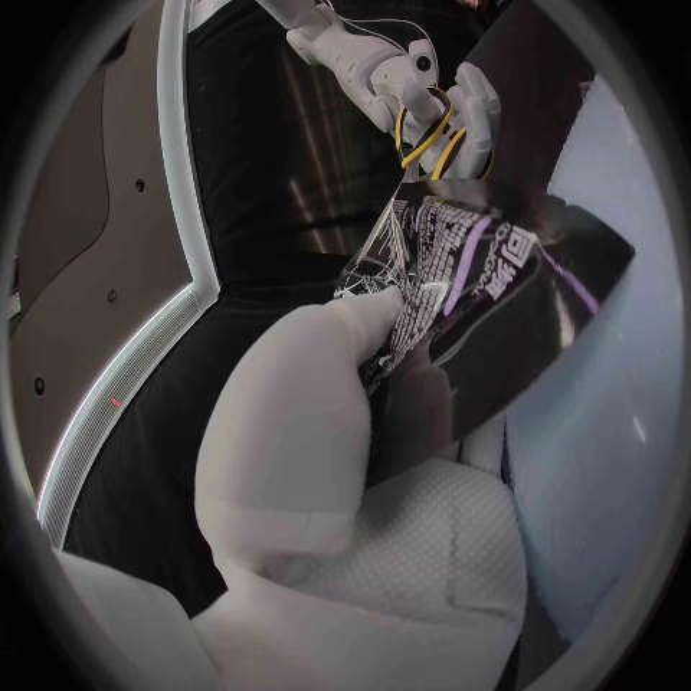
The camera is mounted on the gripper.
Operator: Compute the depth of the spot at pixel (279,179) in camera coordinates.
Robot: The camera is separated from the spot at pixel (279,179) by 88.7 cm.
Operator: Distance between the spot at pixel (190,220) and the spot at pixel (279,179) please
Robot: The segment joining the spot at pixel (190,220) and the spot at pixel (279,179) has a length of 64.6 cm.
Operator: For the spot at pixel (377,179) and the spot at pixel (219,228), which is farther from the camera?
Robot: Comparing how far the spot at pixel (377,179) and the spot at pixel (219,228) are from the camera, the farther is the spot at pixel (219,228).
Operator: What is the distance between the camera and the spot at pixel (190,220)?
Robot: Looking through the camera, the spot at pixel (190,220) is about 92.4 cm away.
